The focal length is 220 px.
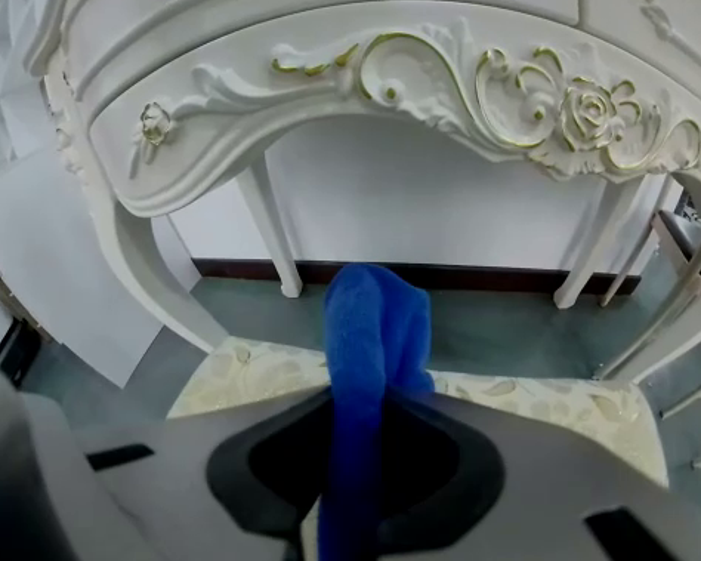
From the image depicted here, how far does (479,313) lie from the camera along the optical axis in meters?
0.63

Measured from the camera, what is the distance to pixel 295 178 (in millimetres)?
559

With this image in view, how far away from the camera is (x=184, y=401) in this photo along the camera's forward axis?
0.12 m

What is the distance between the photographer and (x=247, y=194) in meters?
0.50

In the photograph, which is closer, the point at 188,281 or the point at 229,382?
the point at 229,382

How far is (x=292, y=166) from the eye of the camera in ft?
1.76

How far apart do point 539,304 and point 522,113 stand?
0.78 m

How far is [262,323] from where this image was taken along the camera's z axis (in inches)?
28.33

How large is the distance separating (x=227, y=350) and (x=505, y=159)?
0.22 metres

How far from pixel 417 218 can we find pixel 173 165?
0.56 meters

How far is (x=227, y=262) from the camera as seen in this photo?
827mm

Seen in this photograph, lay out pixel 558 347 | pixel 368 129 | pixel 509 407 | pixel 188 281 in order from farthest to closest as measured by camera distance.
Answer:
1. pixel 188 281
2. pixel 558 347
3. pixel 368 129
4. pixel 509 407

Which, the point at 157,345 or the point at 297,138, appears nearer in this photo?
the point at 297,138

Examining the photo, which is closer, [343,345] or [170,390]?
[343,345]

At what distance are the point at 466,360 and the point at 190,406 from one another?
2.040 ft

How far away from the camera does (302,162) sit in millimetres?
525

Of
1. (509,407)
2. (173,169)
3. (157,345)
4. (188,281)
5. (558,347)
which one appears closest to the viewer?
(509,407)

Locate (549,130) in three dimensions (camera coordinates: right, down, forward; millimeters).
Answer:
(103, -77, 77)

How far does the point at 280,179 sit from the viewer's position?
56.9 centimetres

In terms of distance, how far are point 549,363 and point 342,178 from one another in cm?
77.1

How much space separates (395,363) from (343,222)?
563mm

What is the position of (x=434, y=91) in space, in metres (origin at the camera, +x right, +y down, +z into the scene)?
(0.039, -0.090, 0.082)

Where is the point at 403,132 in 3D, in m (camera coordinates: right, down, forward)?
(0.116, -0.333, 0.437)
